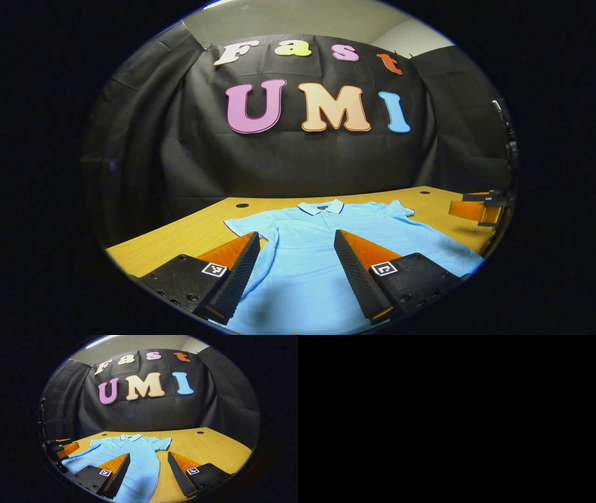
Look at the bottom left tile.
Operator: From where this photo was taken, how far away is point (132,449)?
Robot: 34.6 cm
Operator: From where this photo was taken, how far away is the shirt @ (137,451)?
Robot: 32.3 cm
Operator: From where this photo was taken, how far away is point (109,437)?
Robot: 55.3 cm
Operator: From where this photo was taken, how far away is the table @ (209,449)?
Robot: 24.0 cm
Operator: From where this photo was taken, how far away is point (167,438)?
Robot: 41.6 cm
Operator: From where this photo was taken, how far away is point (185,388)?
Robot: 57.6 cm
